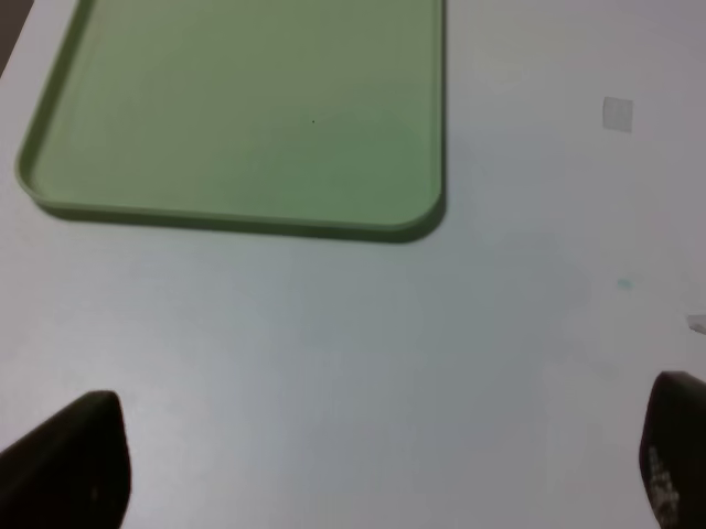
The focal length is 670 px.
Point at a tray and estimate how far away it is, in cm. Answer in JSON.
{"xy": [244, 110], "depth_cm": 45.7}
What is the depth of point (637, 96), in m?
0.479
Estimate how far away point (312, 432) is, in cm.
35.4
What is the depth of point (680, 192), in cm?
43.9
